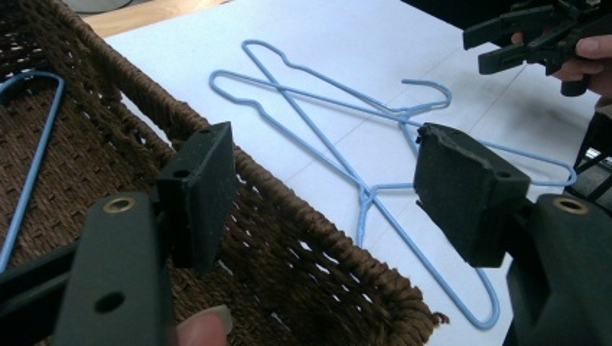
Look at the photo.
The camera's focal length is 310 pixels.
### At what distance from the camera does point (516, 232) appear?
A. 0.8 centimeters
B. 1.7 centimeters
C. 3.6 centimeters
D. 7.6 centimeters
D

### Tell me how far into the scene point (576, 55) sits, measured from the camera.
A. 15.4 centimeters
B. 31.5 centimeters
B

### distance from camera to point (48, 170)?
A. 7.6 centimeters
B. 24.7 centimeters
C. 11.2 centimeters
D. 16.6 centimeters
B

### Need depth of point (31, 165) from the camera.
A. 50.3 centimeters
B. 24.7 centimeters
B

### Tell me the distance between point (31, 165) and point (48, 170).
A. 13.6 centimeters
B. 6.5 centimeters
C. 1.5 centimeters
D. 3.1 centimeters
C

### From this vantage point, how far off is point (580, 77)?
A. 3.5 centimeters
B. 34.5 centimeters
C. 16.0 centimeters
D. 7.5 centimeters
B

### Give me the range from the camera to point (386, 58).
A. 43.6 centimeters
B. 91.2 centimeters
A

